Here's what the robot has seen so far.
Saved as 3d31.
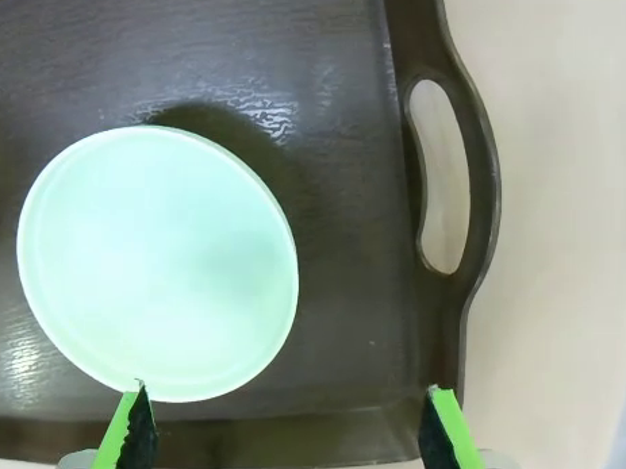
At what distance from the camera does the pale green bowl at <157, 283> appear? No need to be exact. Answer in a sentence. The estimated depth of the pale green bowl at <157, 283> from the camera is 8 inches.
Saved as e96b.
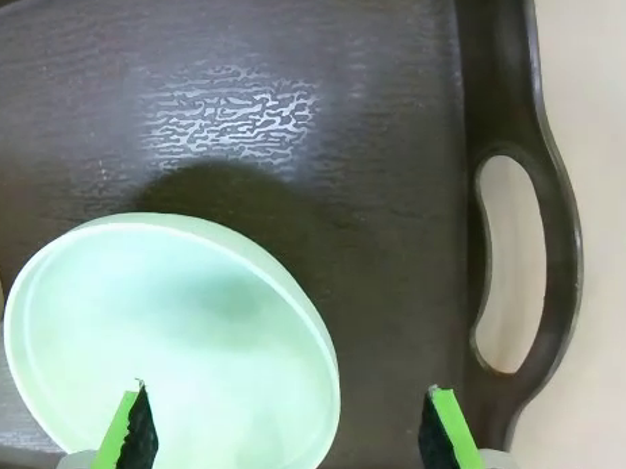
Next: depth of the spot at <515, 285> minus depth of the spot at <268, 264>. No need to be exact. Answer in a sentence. Subtracting the depth of the spot at <268, 264> from that of the spot at <515, 285> gives 2 inches.
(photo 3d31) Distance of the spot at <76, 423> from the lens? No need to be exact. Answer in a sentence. Judging by eye, the spot at <76, 423> is 11 inches from the camera.
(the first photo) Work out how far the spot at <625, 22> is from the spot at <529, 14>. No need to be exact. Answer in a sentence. The distance separating the spot at <625, 22> and the spot at <529, 14> is roughly 2 inches.
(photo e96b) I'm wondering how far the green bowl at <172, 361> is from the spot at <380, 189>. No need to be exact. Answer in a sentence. The distance from the spot at <380, 189> to the green bowl at <172, 361> is 4 inches.
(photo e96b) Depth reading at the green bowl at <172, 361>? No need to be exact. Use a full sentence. The camera's distance to the green bowl at <172, 361> comes out to 7 inches.
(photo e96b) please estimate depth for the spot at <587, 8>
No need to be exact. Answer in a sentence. The camera is separated from the spot at <587, 8> by 6 inches.
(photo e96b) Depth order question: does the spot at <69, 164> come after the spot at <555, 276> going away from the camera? Yes.
